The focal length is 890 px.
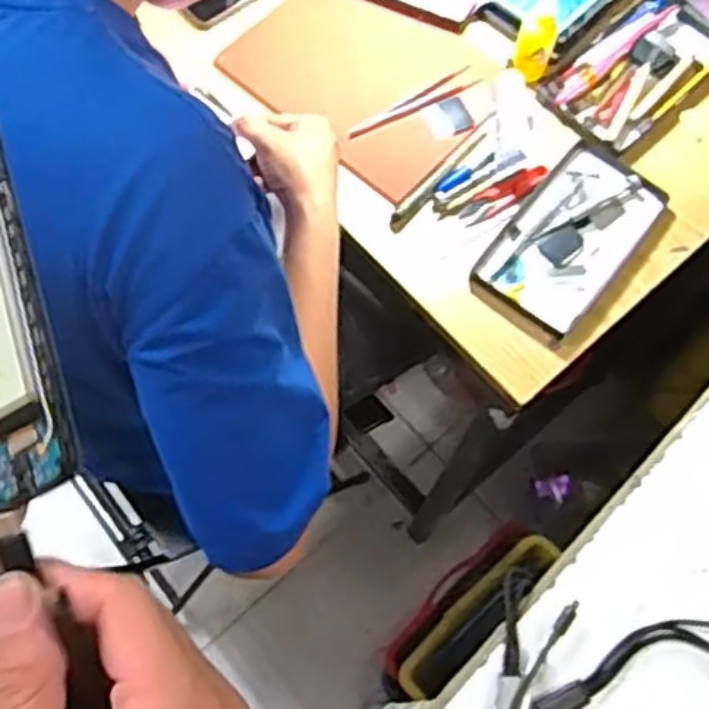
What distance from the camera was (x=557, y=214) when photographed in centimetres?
82.8

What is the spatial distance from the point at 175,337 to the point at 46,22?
0.189 m

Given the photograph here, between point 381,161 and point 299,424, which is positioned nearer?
point 299,424

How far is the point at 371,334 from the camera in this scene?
36.04 inches

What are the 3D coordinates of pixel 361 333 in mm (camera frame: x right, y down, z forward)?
(6, -23, 918)

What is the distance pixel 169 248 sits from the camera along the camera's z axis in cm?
48.7

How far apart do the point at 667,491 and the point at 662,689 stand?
13.4cm

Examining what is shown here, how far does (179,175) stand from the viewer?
47.4cm

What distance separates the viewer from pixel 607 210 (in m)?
0.832

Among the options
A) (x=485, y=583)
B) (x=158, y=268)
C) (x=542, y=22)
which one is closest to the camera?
(x=158, y=268)

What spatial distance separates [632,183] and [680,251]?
7.8cm

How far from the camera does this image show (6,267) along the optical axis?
0.935 feet

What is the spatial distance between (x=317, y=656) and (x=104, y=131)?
1.022 m

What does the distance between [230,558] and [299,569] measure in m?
0.794

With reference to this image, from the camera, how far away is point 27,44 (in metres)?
0.478

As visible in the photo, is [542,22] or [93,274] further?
[542,22]

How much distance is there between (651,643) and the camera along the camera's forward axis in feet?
2.007

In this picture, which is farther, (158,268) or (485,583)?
(485,583)

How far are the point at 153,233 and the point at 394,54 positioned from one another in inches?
19.37

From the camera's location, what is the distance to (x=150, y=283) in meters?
0.497

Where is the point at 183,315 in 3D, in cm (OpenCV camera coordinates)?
(-9.8, -2.3, 50.6)

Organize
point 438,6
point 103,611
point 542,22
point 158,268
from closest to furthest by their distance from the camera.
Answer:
point 103,611 < point 158,268 < point 542,22 < point 438,6

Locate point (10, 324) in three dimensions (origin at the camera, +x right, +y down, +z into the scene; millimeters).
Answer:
(-110, -10, 280)
